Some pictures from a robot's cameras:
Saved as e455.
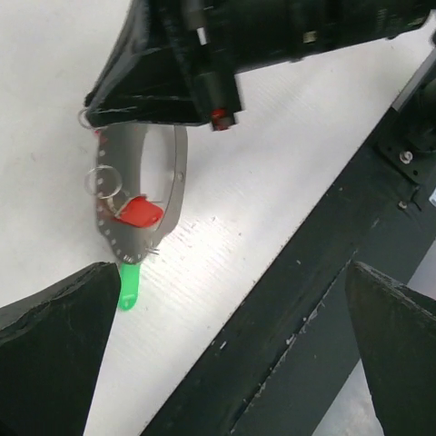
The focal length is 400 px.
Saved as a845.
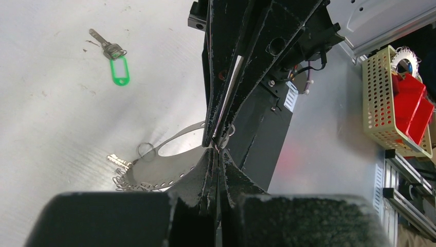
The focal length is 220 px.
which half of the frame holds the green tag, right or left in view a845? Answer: Left.
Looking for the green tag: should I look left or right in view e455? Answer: Left.
